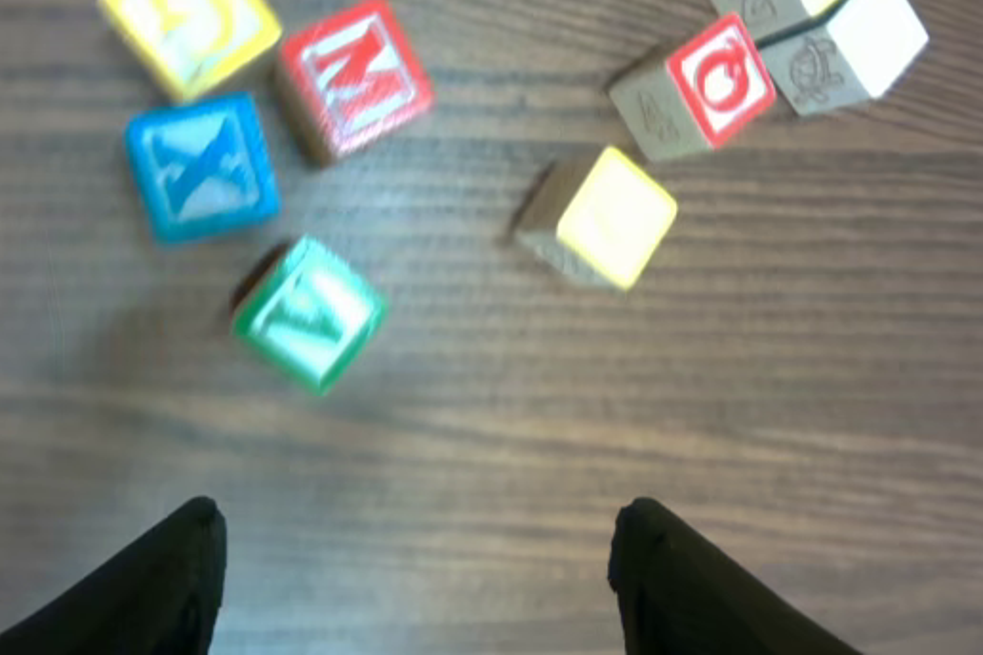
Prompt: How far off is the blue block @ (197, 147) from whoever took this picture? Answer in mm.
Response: Around 145mm.

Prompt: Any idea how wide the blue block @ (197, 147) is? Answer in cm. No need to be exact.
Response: Around 3cm.

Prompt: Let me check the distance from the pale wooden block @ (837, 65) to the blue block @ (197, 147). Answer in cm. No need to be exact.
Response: Around 20cm.

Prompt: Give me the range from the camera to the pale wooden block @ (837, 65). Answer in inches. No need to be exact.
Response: Around 8in.

